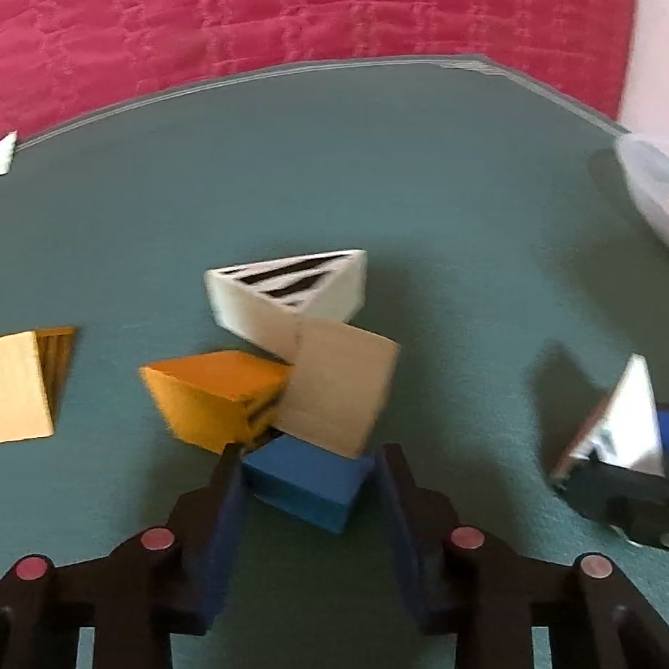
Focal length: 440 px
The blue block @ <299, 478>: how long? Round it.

3 centimetres

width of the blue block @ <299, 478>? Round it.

2 centimetres

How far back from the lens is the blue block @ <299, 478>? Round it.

11 centimetres

